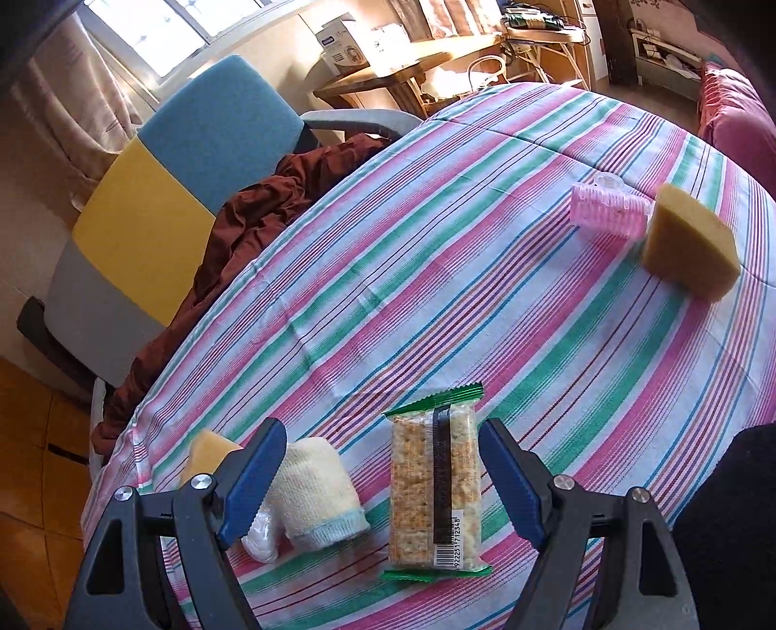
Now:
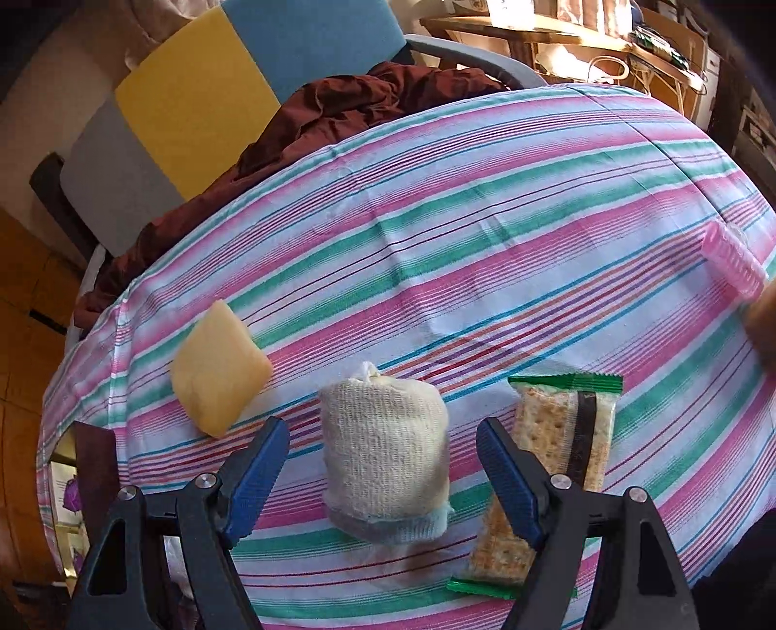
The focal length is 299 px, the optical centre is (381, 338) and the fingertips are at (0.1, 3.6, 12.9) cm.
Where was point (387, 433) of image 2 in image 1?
[293, 474]
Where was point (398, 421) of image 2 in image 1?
[297, 465]
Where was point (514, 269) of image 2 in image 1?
[385, 327]
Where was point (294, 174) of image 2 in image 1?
[231, 295]
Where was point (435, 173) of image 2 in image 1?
[323, 265]
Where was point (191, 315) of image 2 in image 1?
[186, 426]
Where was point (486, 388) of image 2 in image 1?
[379, 425]
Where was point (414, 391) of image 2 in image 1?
[305, 444]
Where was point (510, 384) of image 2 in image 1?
[388, 418]
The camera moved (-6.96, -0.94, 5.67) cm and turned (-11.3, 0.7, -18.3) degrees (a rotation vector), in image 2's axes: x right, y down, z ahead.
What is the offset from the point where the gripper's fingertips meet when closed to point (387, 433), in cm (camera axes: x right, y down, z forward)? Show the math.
Same point in image 1: (293, 474)
Lens distortion: too large to triangulate
Depth by eye: about 10.8 cm
Right of the camera: about 0.2 cm
Down from the camera: about 3.6 cm
From the fingertips = (right, down, depth) - fingertips = (0.2, 3.6, 10.8) - (0.1, 3.6, 12.9) = (0.1, 0.0, -2.1) cm
Would the fingertips close on that exact spot? yes
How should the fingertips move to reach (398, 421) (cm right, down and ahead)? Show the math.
Same point in image 1: (297, 465)
Lens distortion: too large to triangulate
Depth by eye: about 11.1 cm
Right of the camera = (x - centre x) * depth / focal length = (398 - 381) * 11.1 / 299 = 0.6 cm
Down from the camera = (y - centre y) * depth / focal length = (421 - 338) * 11.1 / 299 = 3.1 cm
From the fingertips = (right, down, depth) - fingertips = (0.6, 3.1, 11.1) - (0.1, 3.6, 12.9) = (0.5, -0.5, -1.8) cm
Would the fingertips close on that exact spot? yes
